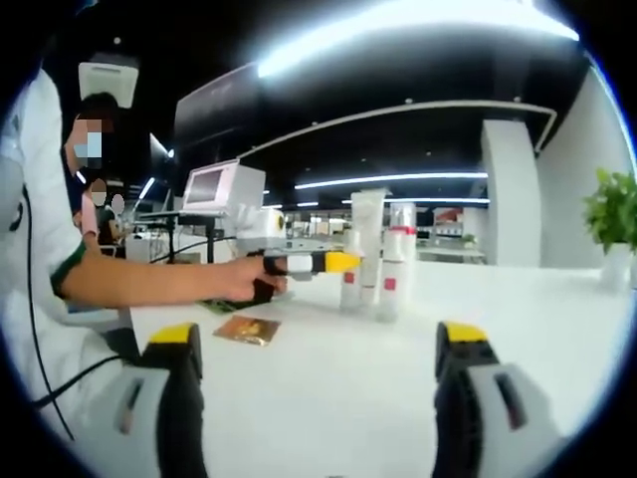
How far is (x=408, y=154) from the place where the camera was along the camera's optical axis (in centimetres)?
357.9

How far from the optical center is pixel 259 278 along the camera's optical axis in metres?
0.298

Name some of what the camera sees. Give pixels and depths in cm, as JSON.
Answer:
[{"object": "small gold sachet", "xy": [244, 330], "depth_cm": 20.8}, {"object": "tube", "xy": [367, 244], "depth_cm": 32.3}]

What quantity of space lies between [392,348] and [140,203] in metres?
6.254

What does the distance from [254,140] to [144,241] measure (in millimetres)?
3093

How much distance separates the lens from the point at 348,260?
265mm

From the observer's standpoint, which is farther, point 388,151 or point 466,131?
point 388,151

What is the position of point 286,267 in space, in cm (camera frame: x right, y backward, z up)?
(-4.0, -26.6, -4.0)

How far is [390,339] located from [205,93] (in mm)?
1188

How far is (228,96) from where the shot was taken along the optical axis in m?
0.712

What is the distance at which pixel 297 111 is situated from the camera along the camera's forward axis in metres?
2.767

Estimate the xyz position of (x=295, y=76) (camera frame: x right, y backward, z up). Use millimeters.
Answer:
(-276, -2020, 1978)

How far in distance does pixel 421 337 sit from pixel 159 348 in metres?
0.243

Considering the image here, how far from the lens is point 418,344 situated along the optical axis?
184mm

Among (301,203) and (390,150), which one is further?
(301,203)

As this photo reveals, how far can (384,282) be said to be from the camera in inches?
10.02

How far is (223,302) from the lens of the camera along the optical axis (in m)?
0.286
